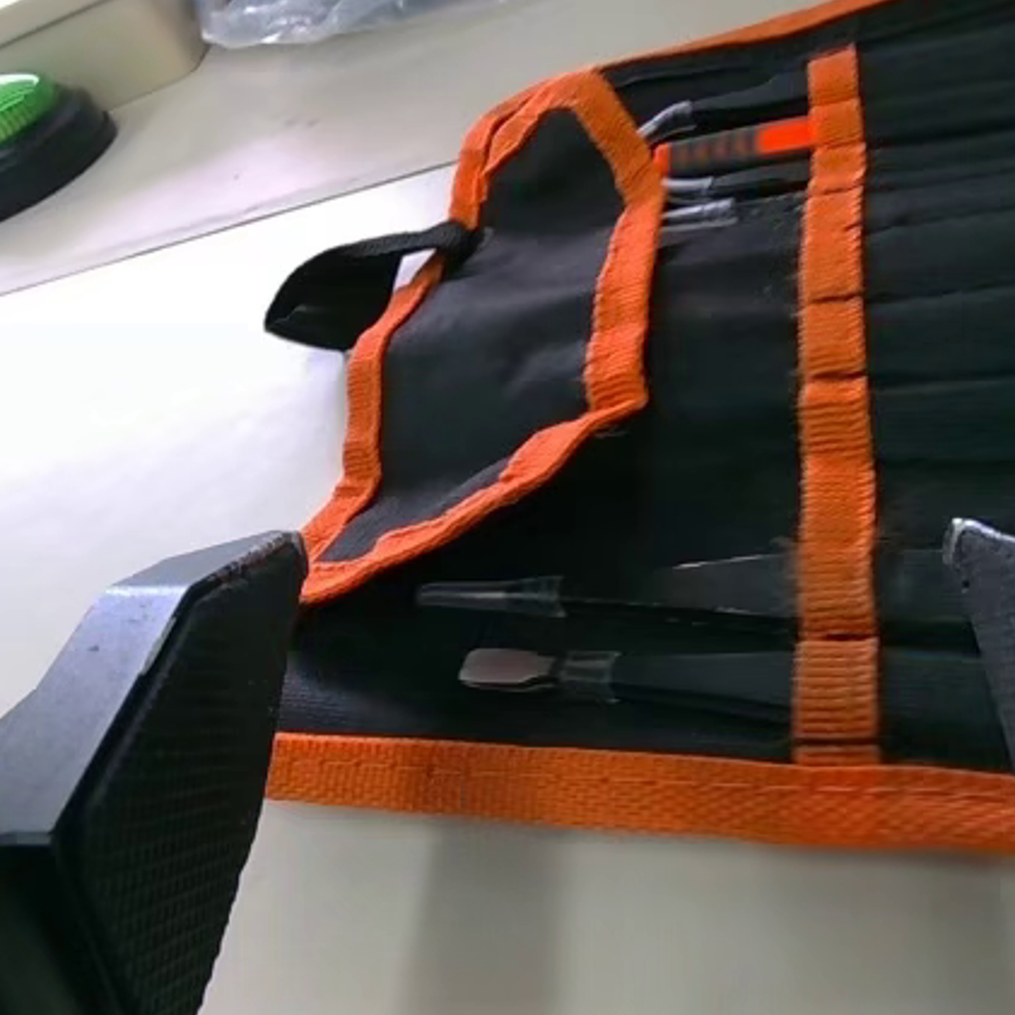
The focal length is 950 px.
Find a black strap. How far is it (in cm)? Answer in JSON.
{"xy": [336, 292], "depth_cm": 21.1}
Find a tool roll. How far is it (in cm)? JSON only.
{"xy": [685, 401], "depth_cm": 15.1}
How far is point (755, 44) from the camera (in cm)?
21.8
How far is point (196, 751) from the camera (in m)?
0.071
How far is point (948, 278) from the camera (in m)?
0.149
